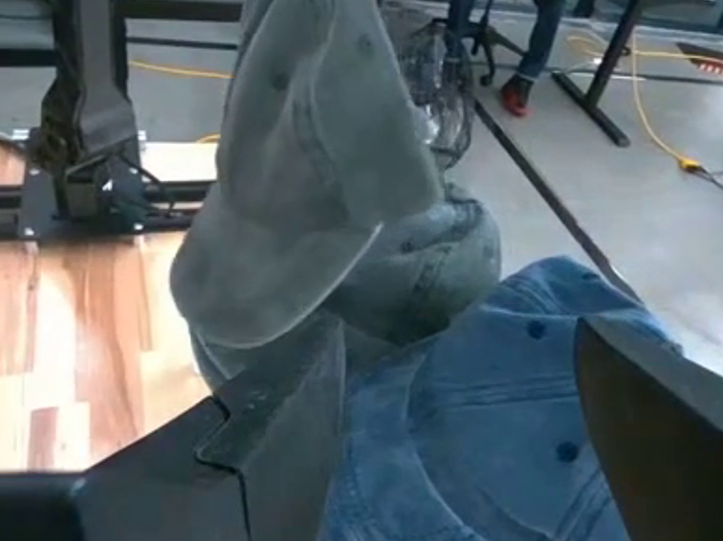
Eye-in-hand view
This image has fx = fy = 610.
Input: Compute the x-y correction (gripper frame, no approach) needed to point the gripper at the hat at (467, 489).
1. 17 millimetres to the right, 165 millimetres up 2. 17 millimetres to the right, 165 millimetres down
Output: 2.
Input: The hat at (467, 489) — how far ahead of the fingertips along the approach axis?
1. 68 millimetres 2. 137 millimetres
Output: 2.
